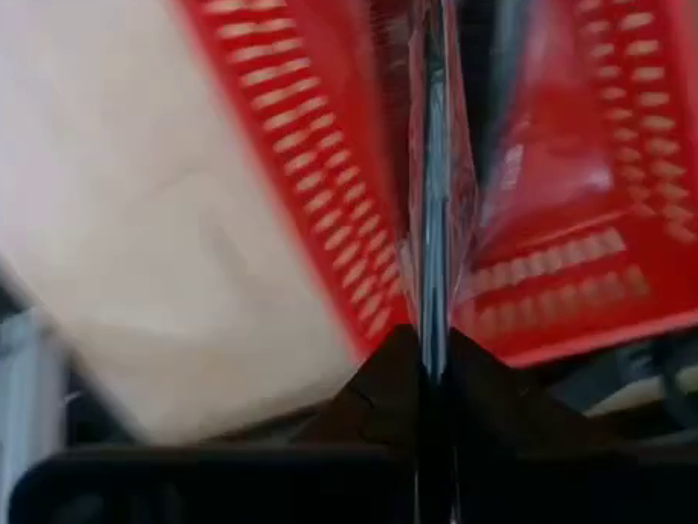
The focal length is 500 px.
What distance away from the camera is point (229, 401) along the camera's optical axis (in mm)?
274

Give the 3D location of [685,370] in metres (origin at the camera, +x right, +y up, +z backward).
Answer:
(0.148, -0.048, -0.213)

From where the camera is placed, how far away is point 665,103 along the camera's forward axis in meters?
0.131

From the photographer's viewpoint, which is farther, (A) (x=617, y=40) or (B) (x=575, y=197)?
(B) (x=575, y=197)

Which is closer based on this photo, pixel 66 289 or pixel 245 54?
pixel 245 54

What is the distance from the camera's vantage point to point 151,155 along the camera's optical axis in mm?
216

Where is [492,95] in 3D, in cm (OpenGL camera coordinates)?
(4.6, 5.4, -15.8)

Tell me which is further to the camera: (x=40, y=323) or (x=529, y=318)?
(x=40, y=323)

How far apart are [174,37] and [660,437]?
0.266m

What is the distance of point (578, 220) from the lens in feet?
0.571

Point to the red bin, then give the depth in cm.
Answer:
(552,164), 17.1 cm

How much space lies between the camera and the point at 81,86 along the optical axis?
0.207 meters

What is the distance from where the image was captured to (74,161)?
22.4 centimetres

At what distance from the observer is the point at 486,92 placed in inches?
6.21

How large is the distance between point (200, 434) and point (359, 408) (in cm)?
25.2

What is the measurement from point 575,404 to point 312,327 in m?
0.125

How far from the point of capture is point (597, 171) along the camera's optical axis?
0.167 metres

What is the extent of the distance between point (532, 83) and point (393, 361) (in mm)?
121
